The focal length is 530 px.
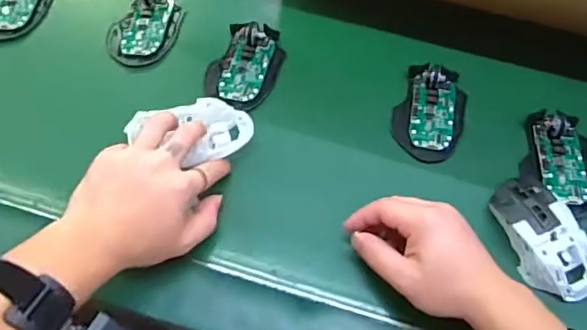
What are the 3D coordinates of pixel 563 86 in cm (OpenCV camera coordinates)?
(31.1, -8.9, 57.2)

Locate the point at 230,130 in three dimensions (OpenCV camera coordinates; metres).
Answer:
(-0.061, -0.036, 0.539)

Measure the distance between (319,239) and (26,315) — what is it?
240mm

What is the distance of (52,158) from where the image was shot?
70.4 cm

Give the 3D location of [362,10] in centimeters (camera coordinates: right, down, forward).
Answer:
(9.7, -21.6, 71.3)

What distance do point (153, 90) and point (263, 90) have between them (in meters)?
0.200

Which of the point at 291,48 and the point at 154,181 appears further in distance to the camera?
the point at 291,48

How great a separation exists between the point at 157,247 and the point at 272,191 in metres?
0.127

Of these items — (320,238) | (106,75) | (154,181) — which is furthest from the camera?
(106,75)

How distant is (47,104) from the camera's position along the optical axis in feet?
2.252

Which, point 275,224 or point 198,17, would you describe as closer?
point 275,224

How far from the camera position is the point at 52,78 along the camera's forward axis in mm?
679

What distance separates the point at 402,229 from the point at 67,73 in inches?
18.56

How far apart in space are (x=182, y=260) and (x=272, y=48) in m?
0.250

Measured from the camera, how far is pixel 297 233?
51.5 centimetres

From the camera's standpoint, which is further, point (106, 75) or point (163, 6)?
point (106, 75)

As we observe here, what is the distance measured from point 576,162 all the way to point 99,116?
22.39 inches

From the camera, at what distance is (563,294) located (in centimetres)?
45.1

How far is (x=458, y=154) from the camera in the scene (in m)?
0.529

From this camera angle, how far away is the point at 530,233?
0.456 m

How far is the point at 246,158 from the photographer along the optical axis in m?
0.541

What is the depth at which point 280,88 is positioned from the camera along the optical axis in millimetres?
580

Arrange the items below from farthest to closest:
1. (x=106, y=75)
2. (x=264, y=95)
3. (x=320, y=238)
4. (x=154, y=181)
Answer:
(x=106, y=75) → (x=264, y=95) → (x=320, y=238) → (x=154, y=181)
